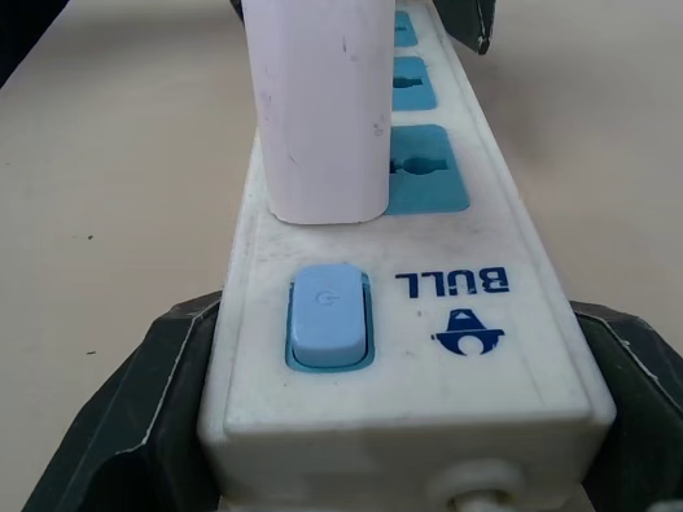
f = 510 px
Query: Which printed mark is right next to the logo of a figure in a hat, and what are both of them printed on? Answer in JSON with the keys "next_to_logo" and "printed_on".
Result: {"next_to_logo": "the word BULL", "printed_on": "the white casing"}
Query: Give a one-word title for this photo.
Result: Electricity
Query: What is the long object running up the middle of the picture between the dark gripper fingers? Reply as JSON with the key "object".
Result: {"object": "power strip"}
